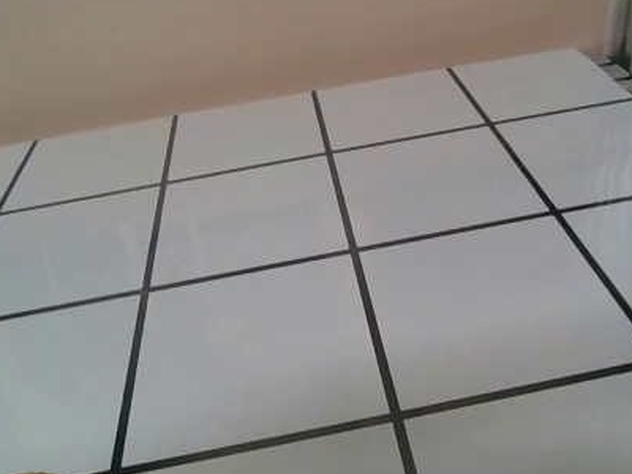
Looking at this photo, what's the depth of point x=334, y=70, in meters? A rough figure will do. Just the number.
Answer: 0.47
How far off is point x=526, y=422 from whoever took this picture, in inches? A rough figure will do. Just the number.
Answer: 8
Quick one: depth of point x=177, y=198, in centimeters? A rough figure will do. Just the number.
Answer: 36
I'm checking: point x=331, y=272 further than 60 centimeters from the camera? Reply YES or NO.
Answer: NO
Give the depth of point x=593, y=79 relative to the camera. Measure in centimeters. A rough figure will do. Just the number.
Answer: 41
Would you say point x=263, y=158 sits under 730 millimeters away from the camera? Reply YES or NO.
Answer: YES
